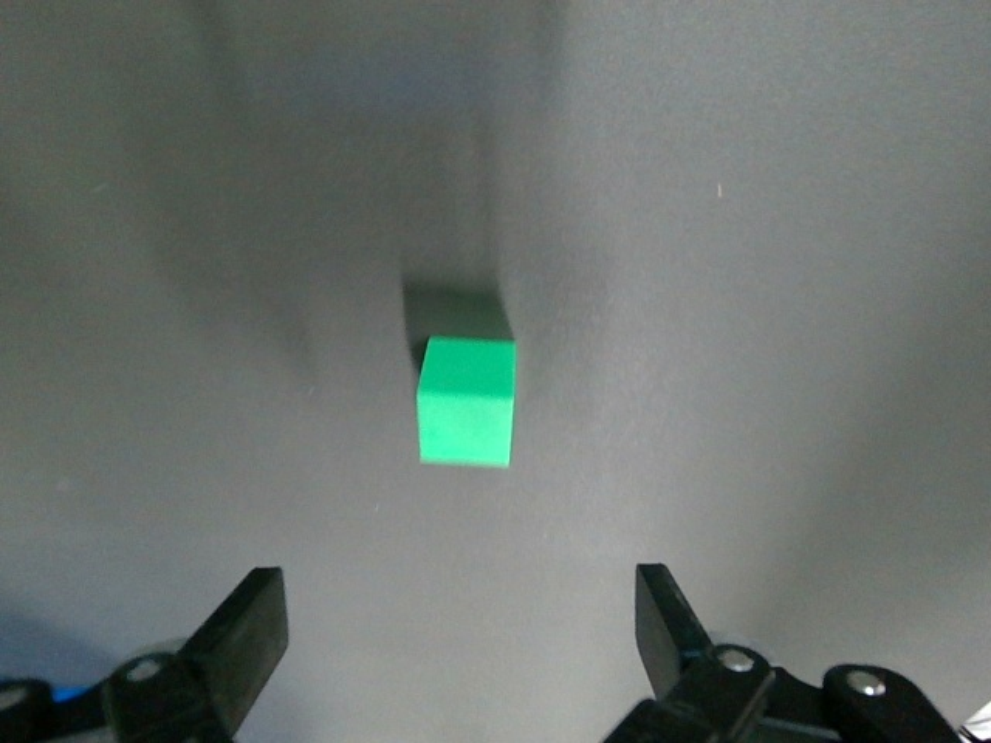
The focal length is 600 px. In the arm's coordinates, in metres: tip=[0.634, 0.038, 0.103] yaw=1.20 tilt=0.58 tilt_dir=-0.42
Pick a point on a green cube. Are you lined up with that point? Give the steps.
Green cube: pixel (466, 393)
Going straight down, the gripper lands at: (478, 420)
Error right in the picture ≈ -0.003 m
Error up in the picture ≈ 0.012 m
Picture right, in the arm's axes = (cos(yaw), sin(yaw)) = (cos(1.20), sin(1.20)) = (0.362, 0.932)
Picture up, in the arm's axes = (-sin(yaw), cos(yaw)) = (-0.932, 0.362)
Move = error right · picture right + error up · picture up = -0.003 · (0.362, 0.932) + 0.012 · (-0.932, 0.362) = (-0.012, 0.002) m
New position = tip + move = (0.634, 0.038) + (-0.012, 0.002) = (0.622, 0.040) m
Length of the move = √((-0.012)² + 0.002²) = 0.012 m
Lined up (within 0.02 m)? 0.012 < 0.02, so yes
